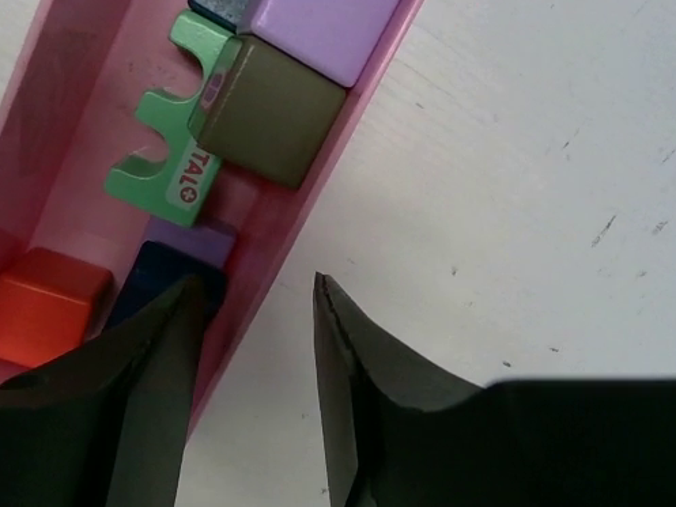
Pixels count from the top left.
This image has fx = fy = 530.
The jaws are nearer to one of the red-orange block and the pink tray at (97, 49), namely the red-orange block.
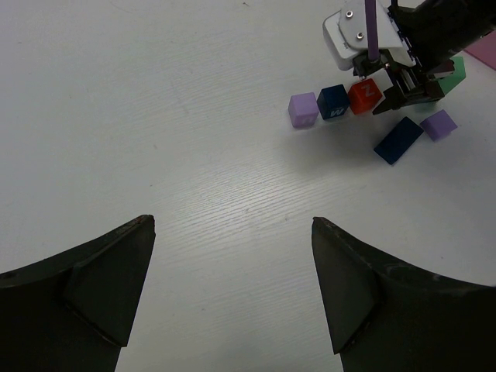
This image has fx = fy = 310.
The jaws are nearer to one of the lilac cube at (304, 108) and the red cube at (364, 94), namely the lilac cube.
